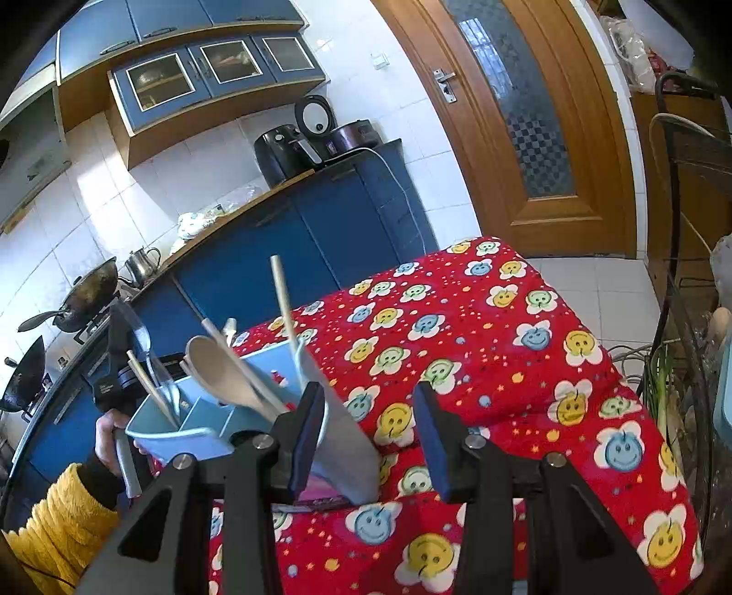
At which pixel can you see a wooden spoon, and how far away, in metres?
(220, 371), 0.165 metres

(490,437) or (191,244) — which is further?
(191,244)

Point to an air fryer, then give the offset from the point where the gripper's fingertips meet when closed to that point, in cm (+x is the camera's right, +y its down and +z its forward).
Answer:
(284, 151), offset (-35.5, -74.7, 88.2)

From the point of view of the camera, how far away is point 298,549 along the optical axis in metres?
0.14

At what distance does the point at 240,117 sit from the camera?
1.10 metres

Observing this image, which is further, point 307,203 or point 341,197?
point 341,197

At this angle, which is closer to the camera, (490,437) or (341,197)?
(490,437)

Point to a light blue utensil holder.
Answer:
(206, 426)

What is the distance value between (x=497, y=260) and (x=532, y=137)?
1.06 metres

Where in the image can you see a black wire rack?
(686, 321)

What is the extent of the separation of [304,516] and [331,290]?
0.89 m

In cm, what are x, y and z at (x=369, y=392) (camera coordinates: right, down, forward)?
(0.2, 6.6, 24.2)

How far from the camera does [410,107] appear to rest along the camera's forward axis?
1.09m

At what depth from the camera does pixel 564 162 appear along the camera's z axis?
0.87 m

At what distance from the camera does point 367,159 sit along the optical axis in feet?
3.66

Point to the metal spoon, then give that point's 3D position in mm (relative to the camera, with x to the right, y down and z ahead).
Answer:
[145, 341], at (-193, 21, 188)

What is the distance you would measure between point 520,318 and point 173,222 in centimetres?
130.7

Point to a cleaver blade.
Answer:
(132, 467)

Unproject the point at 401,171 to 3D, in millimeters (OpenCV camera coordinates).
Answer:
(176, -754, 1298)

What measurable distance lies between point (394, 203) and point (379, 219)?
0.515 feet

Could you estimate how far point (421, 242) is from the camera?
4.768 ft

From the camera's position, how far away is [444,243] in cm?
155.0

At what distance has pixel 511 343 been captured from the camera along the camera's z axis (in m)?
0.21
